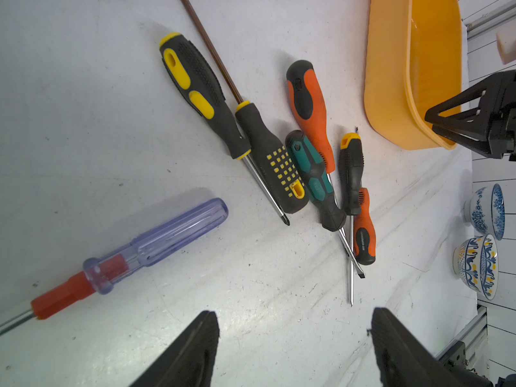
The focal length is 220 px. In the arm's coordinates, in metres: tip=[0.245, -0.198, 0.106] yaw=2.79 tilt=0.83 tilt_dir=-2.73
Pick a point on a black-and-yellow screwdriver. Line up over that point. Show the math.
Black-and-yellow screwdriver: at (191, 73)
Going straight down, the gripper lands at: (213, 271)
Error right in the image ≈ -0.026 m
Error up in the image ≈ 0.125 m
Image right, in the arm's axes = (cos(yaw), sin(yaw)) = (cos(2.79), sin(2.79)) = (-0.939, 0.344)
Image up, in the arm's axes = (-sin(yaw), cos(yaw)) = (-0.344, -0.939)
Move = error right × image right + error up × image up = -0.026 × (-0.939, 0.344) + 0.125 × (-0.344, -0.939) = (-0.019, -0.126) m
Target = tip + move = (0.245, -0.198) + (-0.019, -0.126) = (0.226, -0.324) m
Length of the move = √((-0.019)² + (-0.126)²) = 0.127 m
Lined up before the move (within 0.02 m)? 0.127 ≥ 0.02, so no
